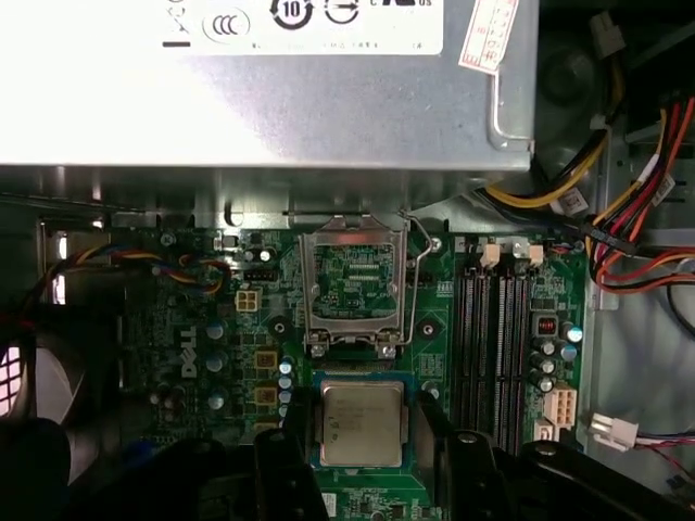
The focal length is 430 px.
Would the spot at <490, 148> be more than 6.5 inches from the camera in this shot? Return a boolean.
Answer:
False
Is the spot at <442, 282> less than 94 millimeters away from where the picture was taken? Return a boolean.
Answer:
False
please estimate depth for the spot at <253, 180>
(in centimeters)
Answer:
9 centimeters.
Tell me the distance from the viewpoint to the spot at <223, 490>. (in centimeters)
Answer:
9 centimeters.
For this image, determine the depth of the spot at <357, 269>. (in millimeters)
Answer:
214 millimeters.
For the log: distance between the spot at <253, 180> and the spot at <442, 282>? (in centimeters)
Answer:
14 centimeters.
